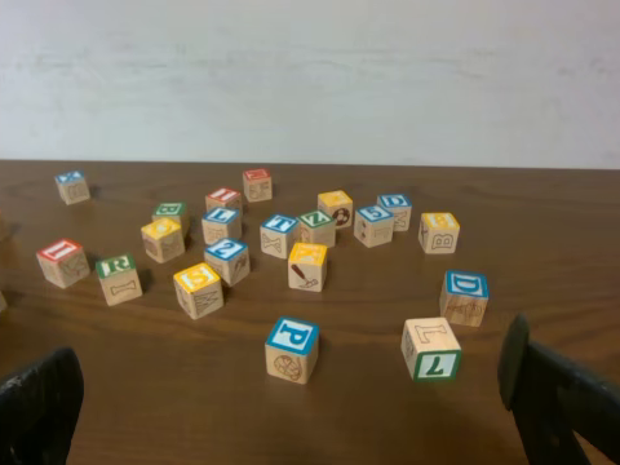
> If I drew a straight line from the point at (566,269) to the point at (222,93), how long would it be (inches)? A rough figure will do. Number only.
18
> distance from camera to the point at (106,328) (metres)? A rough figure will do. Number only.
0.34
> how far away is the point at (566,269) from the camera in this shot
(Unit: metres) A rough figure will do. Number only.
0.41
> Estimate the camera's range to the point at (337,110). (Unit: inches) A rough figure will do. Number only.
23
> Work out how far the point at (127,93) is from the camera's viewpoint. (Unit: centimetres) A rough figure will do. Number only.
58
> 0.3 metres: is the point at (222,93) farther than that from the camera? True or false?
True
